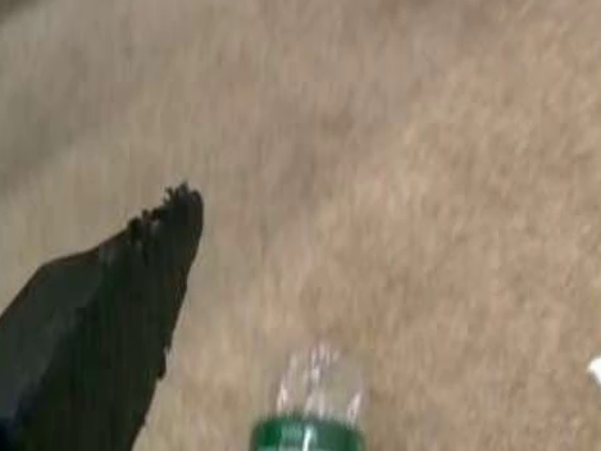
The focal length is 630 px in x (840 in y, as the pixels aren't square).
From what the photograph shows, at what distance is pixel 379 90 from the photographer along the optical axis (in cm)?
48.3

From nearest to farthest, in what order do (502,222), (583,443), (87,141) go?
(583,443), (502,222), (87,141)

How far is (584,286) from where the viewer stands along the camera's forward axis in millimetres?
376

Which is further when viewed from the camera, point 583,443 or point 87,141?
point 87,141

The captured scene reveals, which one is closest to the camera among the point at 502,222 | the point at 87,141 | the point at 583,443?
the point at 583,443

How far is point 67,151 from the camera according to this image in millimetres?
520

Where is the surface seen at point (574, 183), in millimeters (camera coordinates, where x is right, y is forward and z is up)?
(190, 411, 22)

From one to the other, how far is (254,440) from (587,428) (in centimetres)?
18.7

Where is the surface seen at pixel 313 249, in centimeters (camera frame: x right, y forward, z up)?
(1.0, 43.3, -1.2)

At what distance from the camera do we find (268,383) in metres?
0.40

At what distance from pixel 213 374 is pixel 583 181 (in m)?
0.27

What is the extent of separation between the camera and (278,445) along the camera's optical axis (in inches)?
12.17

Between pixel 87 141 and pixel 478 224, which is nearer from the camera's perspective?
pixel 478 224

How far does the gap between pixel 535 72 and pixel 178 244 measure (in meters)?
0.41

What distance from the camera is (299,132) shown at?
0.48 meters

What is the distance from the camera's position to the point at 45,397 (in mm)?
82

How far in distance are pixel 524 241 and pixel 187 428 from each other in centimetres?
23.2

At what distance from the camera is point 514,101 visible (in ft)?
1.48

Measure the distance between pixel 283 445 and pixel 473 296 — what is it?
0.499 ft

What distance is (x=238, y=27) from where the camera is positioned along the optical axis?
544mm

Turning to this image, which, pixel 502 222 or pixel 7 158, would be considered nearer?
pixel 502 222

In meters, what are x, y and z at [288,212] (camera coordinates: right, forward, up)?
(-0.006, 0.451, 0.007)

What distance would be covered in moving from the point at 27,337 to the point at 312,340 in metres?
0.32
